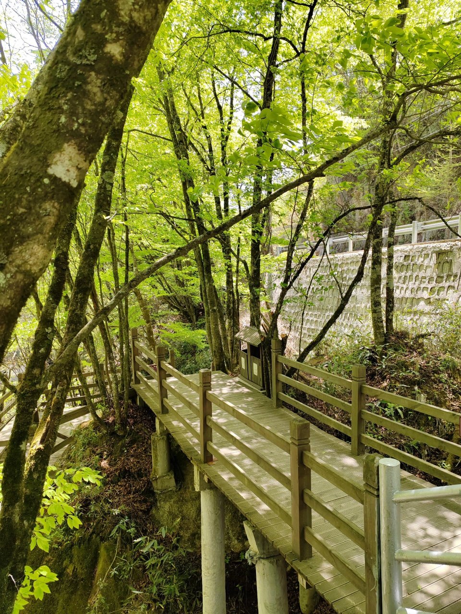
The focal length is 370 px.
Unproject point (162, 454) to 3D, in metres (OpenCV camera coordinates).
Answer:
(-1.13, 2.44, 6.05)

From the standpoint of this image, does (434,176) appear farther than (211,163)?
Yes

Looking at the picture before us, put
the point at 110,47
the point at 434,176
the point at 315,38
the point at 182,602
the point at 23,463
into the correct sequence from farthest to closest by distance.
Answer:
the point at 434,176 > the point at 315,38 > the point at 182,602 > the point at 23,463 > the point at 110,47

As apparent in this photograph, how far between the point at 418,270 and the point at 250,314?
3896mm

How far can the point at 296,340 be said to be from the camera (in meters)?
12.1

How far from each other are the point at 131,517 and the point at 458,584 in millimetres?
4843

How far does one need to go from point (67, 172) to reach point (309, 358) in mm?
8732

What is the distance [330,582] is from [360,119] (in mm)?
7451

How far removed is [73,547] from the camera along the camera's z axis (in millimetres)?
5730

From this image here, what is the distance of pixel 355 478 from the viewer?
3.92 metres

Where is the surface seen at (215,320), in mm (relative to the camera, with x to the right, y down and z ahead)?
(-314, 274, 7574)

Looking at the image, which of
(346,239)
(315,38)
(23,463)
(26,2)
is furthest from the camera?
(346,239)

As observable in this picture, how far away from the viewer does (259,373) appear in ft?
21.9

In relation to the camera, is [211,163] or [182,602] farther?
[211,163]

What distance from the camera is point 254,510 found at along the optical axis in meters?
3.48

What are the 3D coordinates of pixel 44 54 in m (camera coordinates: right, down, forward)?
(-2.62, -3.57, 5.16)

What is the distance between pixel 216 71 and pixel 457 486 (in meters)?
7.22

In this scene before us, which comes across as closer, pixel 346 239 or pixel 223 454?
pixel 223 454

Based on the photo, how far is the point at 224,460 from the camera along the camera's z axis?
3.96 meters

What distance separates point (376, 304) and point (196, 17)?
5558 millimetres

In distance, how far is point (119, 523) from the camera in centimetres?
579

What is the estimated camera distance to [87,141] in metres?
1.34

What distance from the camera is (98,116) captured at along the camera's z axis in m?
1.35
